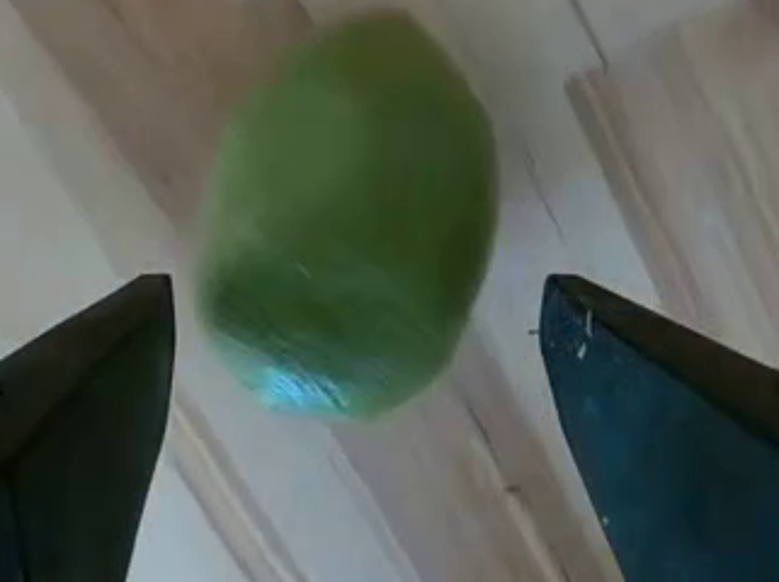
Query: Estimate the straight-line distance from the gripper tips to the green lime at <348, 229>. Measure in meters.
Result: 0.013 m.
